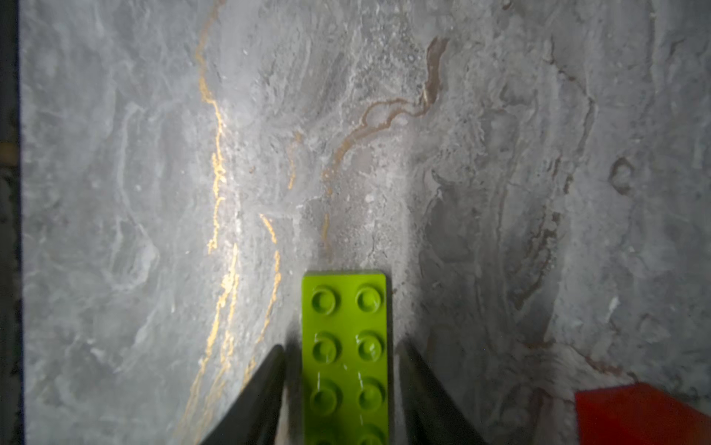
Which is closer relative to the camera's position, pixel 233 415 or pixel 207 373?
pixel 233 415

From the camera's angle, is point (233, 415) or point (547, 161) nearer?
point (233, 415)

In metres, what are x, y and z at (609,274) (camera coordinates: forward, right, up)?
(0.107, 0.114, -0.023)

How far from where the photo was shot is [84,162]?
3.88 inches

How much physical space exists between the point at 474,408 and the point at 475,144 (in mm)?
103

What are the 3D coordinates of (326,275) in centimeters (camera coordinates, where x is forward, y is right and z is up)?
(9.6, -0.7, -2.0)

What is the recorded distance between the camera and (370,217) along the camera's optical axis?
10.2cm

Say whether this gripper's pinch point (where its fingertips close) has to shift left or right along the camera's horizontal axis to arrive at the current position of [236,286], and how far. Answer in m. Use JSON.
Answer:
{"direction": "left", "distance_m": 0.044}

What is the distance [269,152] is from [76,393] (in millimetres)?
115

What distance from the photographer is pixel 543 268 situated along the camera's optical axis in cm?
10.5

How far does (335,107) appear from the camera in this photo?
0.102 metres

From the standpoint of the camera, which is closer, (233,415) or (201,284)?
(233,415)

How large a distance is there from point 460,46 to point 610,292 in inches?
4.59

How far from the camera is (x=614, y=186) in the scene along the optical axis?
0.107m

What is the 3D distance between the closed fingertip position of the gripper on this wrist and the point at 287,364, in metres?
0.024

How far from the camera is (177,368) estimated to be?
0.098 meters

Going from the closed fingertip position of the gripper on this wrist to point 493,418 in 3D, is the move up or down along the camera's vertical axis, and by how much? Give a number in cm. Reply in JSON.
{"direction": "down", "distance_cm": 2.7}

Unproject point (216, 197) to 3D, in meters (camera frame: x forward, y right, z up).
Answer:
(0.100, -0.051, 0.008)

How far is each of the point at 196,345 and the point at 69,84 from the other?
0.358ft

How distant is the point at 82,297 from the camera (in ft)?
0.321

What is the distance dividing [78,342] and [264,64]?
0.414ft

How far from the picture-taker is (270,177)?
101 millimetres

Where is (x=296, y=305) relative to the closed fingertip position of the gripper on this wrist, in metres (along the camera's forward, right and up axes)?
(0.005, -0.020, 0.018)

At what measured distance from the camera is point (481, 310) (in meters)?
0.104

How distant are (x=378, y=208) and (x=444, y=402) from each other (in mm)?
62
